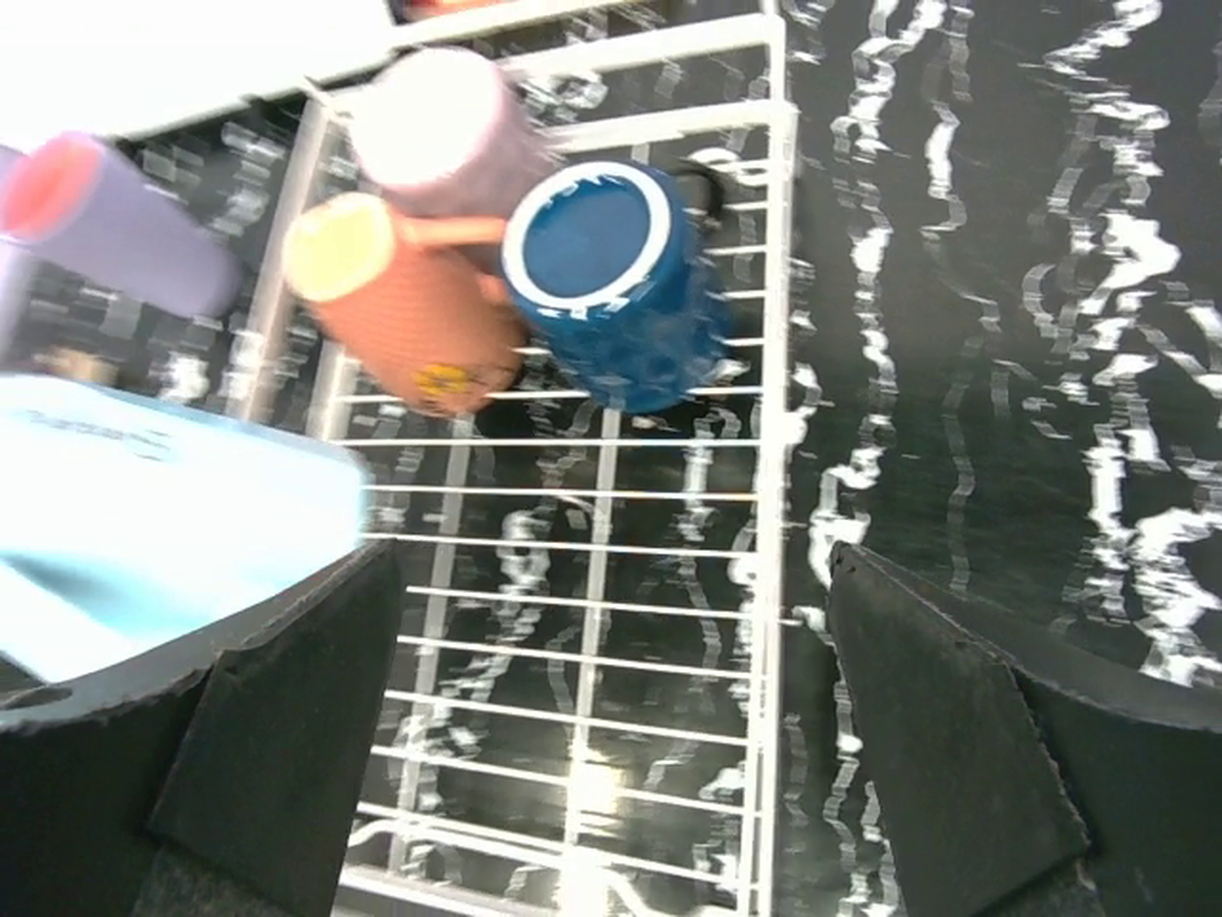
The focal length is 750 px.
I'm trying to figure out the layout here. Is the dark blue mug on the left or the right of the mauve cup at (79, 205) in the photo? right
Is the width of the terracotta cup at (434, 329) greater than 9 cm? yes
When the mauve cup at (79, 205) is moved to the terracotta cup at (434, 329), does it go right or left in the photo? right
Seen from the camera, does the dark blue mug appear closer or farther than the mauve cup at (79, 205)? closer
